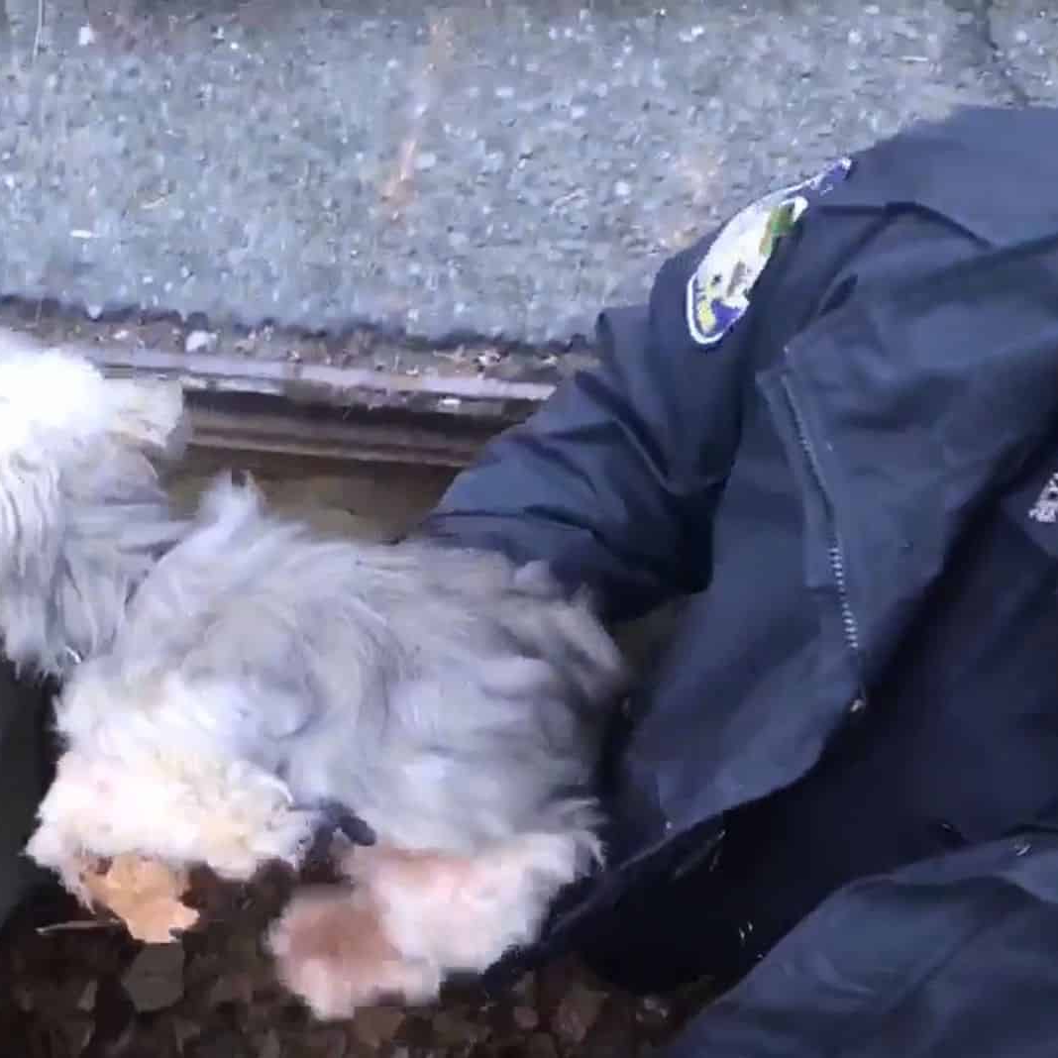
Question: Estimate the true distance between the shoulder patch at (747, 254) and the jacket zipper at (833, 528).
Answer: approx. 0.20 metres

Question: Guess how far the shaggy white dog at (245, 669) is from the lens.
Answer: approx. 1.18 metres

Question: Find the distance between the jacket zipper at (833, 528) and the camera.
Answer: approx. 1.25 metres

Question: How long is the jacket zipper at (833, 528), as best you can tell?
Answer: approx. 0.17 metres

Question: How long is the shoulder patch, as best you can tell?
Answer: approx. 0.12 metres

